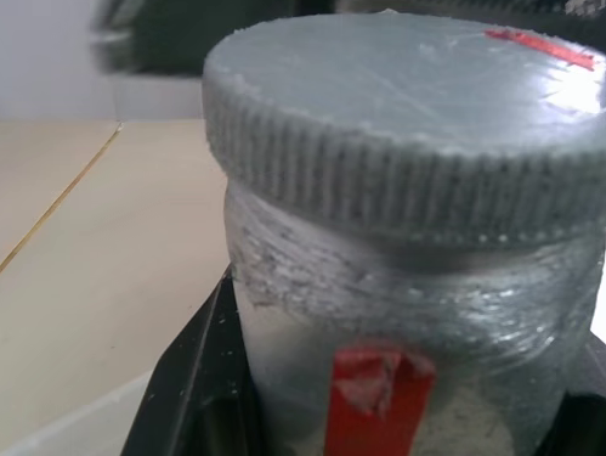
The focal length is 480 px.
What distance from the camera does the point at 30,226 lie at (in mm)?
395

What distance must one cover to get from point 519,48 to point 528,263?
2.9 cm

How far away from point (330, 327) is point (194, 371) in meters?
0.021

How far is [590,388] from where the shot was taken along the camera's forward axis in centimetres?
6.0

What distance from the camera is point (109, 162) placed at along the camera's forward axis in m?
0.495

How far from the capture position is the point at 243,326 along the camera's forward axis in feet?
0.208

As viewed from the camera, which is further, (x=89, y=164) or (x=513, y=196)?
(x=89, y=164)

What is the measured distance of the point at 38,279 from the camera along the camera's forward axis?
0.340 m

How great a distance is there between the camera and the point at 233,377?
0.206ft

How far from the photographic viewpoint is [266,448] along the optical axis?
6.7 centimetres

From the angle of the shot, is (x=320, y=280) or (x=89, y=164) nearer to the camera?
(x=320, y=280)

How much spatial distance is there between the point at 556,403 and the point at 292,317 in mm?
36

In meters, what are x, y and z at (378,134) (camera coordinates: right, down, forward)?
(0.008, -0.009, 0.049)

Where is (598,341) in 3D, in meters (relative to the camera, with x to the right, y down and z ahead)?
(0.043, 0.017, 0.068)

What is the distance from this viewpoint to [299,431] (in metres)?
0.061
